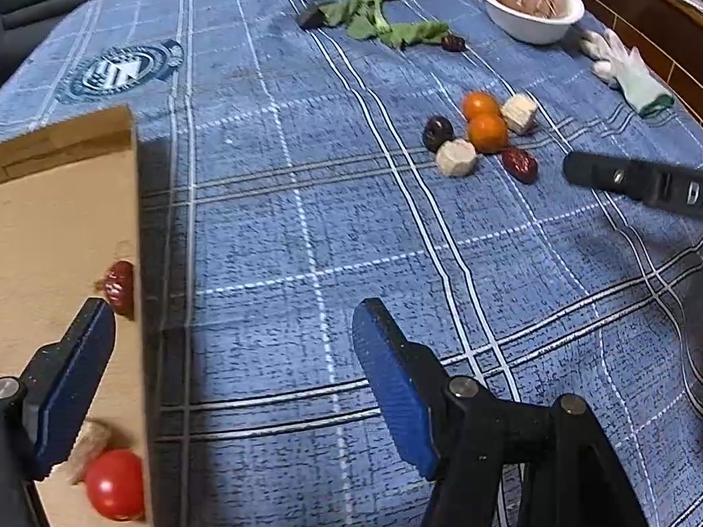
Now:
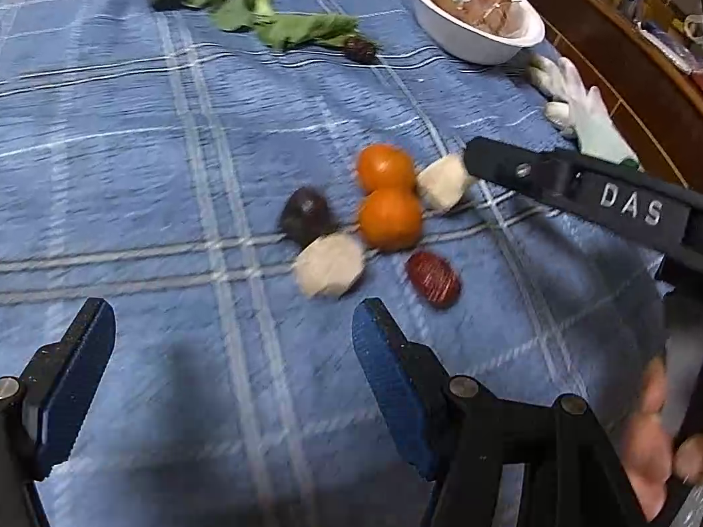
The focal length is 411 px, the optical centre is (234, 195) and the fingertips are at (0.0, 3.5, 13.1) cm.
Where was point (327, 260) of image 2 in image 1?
[453, 150]
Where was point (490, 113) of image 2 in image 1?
[550, 75]
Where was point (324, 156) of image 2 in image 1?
[442, 106]
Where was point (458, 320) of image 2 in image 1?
[539, 190]
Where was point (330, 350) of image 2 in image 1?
[465, 201]
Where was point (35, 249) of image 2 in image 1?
[272, 164]
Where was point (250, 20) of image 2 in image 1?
[375, 31]
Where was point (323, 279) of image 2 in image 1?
[453, 159]
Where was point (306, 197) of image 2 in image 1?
[436, 120]
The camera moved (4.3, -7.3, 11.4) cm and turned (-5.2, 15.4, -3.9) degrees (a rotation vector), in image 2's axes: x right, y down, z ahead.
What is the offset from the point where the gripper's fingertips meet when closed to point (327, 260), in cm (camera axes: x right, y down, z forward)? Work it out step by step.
Match in image 1: (453, 150)
Lens distortion: large, but it mostly cancels out here
Corrected for the turn = (453, 150) rotated by (5.2, -15.4, 3.9) degrees = (331, 128)
Parallax in y = 128 - 260 = -132 px
Pixels from centre = 128 - 195 = -67 px
Depth = (focal length * move down - pixels from centre * move ahead) / parallax = (411 * (-7.3) - (-67) * 11.4) / (-132) = (-3000.3 - (-763.8)) / (-132) = -2236.5 / (-132) = 16.9 cm
Right of the camera = (x - centre x) * depth / focal length = (327 - 234) * 16.9 / 411 = 3.8 cm
Down from the camera = (y - centre y) * depth / focal length = (260 - 195) * 16.9 / 411 = 2.7 cm
From the fingertips = (right, down, depth) - fingertips = (3.8, 2.7, 16.9) - (0.0, 3.5, 13.1) = (3.8, -0.8, 3.8) cm
Between the fingers? no
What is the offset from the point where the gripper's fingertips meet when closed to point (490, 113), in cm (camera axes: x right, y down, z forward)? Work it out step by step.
Match in image 1: (550, 75)
Lens distortion: too large to triangulate
Estimated depth: about 26.1 cm
Right of the camera: about 19.3 cm
Down from the camera: about -6.1 cm
From the fingertips = (right, down, depth) - fingertips = (19.3, -6.1, 26.1) - (0.0, 3.5, 13.1) = (19.3, -9.6, 13.0) cm
Between the fingers? no
